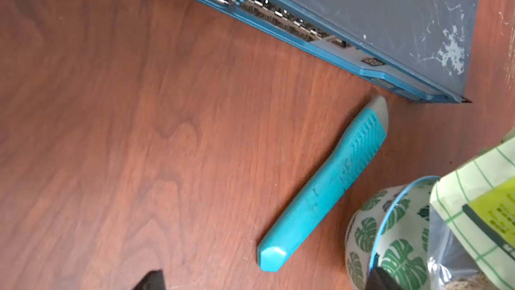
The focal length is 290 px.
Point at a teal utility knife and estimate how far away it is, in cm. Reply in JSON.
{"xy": [364, 136], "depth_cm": 22.9}
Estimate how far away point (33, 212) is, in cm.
13.9
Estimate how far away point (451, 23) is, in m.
0.233
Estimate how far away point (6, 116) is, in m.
0.133
